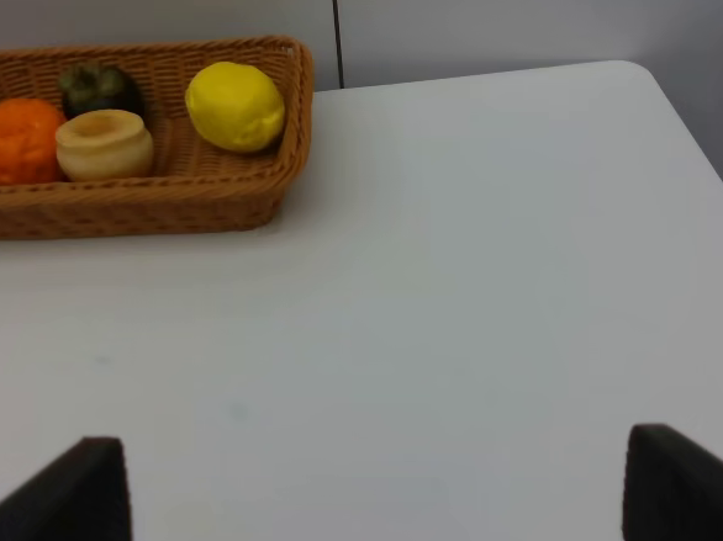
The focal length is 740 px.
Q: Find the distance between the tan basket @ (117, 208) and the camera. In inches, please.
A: I'd estimate 20.8 inches.
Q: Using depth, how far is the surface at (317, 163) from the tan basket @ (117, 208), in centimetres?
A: Somewhere around 17.3 centimetres.
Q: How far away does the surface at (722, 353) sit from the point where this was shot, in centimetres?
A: Roughly 46.6 centimetres from the viewpoint.
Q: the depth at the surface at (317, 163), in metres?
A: It's 0.624 metres away.
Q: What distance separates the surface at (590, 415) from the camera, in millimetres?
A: Its depth is about 439 millimetres.
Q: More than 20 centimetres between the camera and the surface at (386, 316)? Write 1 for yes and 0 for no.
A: 1
